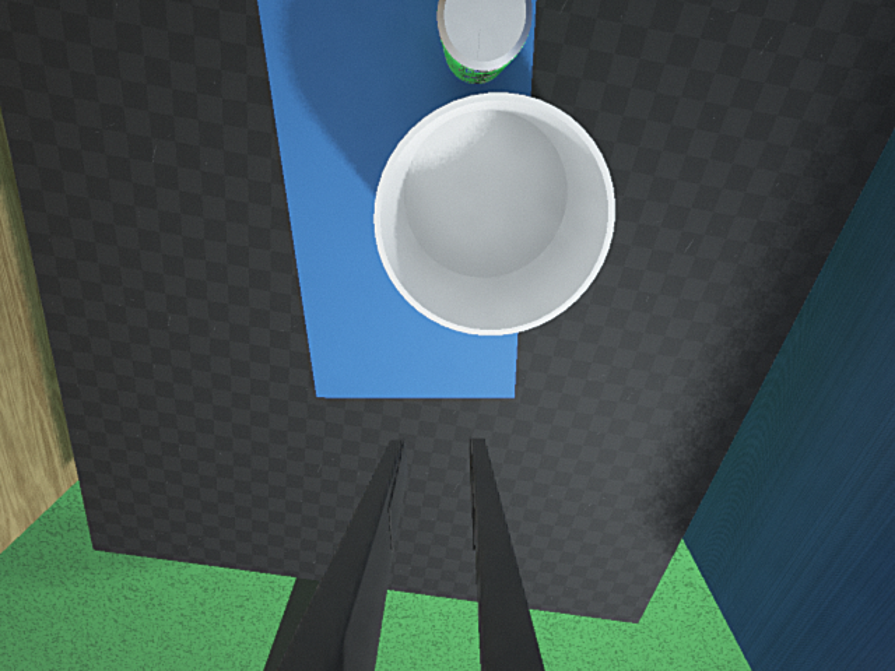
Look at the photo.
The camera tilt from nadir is 25°.
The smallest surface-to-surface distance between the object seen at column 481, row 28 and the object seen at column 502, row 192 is 0.012 m.
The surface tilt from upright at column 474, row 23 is 90°.
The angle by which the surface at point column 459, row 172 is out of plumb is 90°.
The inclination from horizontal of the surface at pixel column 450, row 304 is 89°.
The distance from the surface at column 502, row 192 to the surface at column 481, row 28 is 0.167 m.
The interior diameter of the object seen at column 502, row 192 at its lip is 0.153 m.
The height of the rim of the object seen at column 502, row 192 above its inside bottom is 0.116 m.
